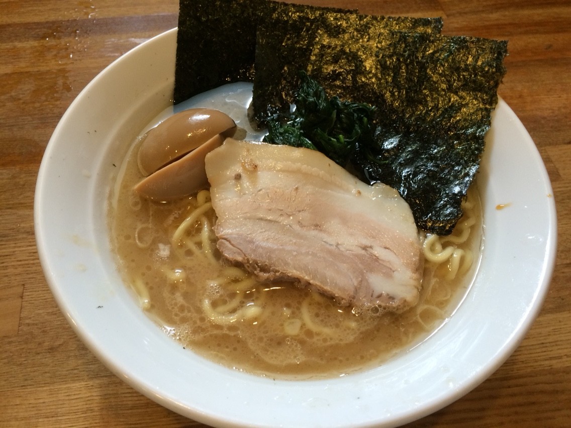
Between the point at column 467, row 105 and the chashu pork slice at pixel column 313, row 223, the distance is 3.6 inches.
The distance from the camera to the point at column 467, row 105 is 10.5 inches.
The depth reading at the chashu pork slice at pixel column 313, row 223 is 10.1 inches.
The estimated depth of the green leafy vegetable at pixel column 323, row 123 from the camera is 10.8 inches.
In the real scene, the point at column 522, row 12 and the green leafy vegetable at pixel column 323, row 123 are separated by 7.2 inches, point to point.
